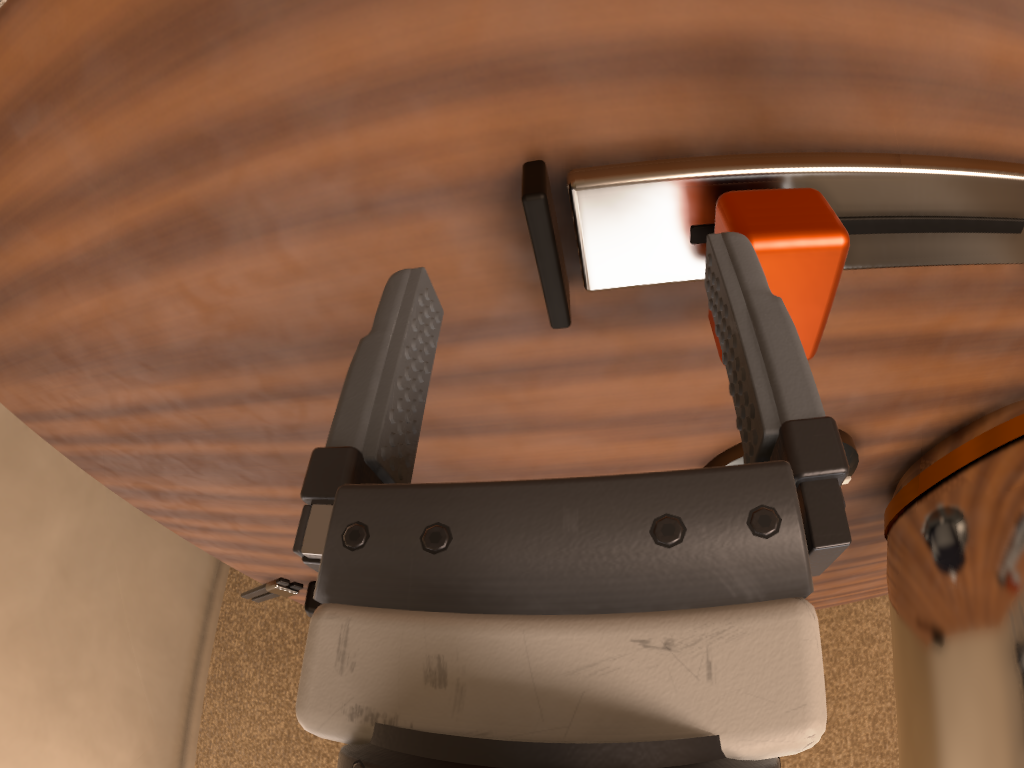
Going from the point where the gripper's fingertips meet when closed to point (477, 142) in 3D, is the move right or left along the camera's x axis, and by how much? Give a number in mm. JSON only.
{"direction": "left", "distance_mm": 25}

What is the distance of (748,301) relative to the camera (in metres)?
0.097

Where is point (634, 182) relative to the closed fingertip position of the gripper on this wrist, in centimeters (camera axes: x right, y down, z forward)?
(2.6, -3.7, 2.9)

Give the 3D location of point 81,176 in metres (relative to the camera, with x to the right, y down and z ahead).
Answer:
(-0.182, -0.088, 0.157)

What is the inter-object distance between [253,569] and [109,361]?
1.446ft

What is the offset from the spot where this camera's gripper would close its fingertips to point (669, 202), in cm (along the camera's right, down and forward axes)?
(3.8, -3.2, 3.4)

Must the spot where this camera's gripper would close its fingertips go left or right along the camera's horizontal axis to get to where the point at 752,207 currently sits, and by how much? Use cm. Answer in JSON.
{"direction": "right", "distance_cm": 5.3}

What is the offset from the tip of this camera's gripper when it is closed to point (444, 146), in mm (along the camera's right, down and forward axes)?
(-36, -51, 33)

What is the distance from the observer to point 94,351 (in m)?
0.250

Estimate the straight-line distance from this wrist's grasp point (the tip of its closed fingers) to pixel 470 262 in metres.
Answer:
0.082

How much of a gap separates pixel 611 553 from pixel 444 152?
0.144 metres

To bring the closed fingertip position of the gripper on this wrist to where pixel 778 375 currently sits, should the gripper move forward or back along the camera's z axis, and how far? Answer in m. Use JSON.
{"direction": "back", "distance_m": 0.042}

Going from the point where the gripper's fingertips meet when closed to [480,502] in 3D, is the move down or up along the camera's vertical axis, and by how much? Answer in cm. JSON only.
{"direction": "down", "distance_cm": 4.4}

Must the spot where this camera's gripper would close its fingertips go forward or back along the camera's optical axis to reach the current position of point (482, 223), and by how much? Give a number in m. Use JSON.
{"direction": "forward", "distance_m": 0.059}

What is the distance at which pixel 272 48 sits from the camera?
128 mm

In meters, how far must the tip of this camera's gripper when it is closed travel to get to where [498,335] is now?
0.109

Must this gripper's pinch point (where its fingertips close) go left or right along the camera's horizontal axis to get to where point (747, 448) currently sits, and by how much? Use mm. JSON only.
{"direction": "right", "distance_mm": 30}

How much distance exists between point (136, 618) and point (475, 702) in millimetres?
2204

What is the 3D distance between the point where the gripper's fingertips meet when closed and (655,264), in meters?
0.069

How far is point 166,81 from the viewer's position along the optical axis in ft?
0.432
